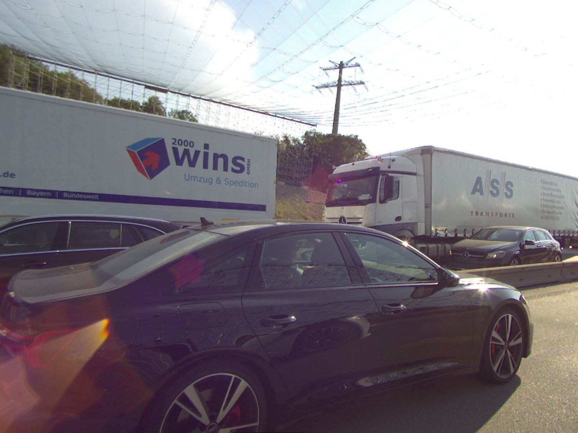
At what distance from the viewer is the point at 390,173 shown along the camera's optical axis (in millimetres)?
11543

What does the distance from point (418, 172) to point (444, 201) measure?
167 centimetres

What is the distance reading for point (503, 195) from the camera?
50.9 ft

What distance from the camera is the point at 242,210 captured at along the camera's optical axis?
9061mm

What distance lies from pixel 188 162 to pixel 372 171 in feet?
19.0

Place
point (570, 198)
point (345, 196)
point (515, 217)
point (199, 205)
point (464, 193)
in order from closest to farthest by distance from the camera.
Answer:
point (199, 205), point (345, 196), point (464, 193), point (515, 217), point (570, 198)

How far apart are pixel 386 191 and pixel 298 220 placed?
65.3 m

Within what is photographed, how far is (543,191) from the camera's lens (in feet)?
58.5

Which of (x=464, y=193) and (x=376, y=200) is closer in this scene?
(x=376, y=200)

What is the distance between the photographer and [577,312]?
623cm

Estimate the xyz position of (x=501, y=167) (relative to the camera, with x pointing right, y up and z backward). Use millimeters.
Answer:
(8951, 2000, -15505)

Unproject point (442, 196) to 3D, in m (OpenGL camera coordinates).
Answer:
(5.43, 0.67, -12.92)

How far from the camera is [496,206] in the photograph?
1510cm

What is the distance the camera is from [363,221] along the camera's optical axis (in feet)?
36.3

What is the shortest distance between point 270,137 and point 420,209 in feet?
19.5

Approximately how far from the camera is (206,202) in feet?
27.9

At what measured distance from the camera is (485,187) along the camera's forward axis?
47.9 ft

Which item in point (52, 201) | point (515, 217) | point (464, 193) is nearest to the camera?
point (52, 201)

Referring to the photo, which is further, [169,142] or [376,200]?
[376,200]

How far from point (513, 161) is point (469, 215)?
4.38 meters

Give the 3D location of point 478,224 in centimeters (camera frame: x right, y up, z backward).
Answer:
(737, -30, -1422)

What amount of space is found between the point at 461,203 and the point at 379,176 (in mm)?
4327

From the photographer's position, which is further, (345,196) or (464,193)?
(464,193)
